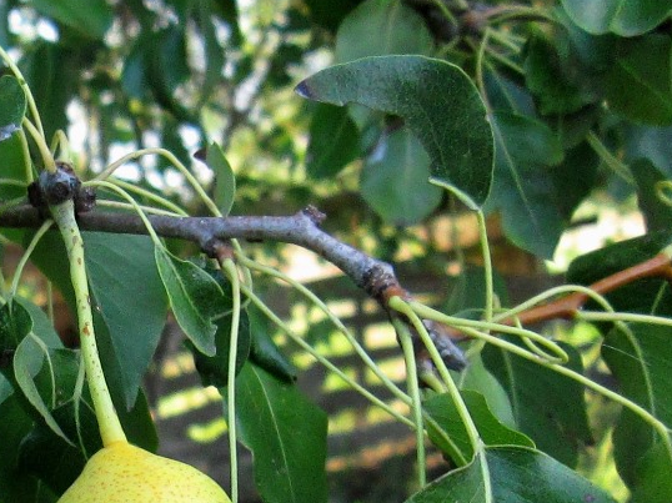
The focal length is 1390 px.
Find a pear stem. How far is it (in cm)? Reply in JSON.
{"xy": [86, 323], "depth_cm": 30.5}
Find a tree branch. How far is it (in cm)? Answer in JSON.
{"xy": [123, 224], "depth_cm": 34.6}
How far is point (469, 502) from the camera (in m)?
0.302
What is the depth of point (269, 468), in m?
0.359
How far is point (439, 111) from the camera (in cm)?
34.5
